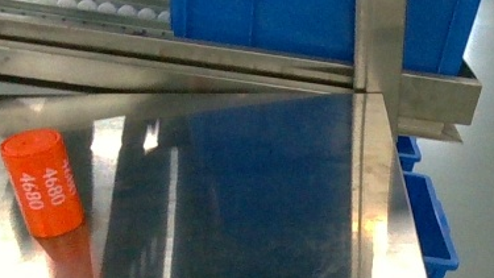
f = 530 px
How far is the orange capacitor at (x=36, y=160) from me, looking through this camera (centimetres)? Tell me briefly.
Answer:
The orange capacitor at (x=36, y=160) has a depth from the camera of 42.1 centimetres.
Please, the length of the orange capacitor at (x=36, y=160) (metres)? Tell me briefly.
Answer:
The object referred to as the orange capacitor at (x=36, y=160) is roughly 0.092 metres long.
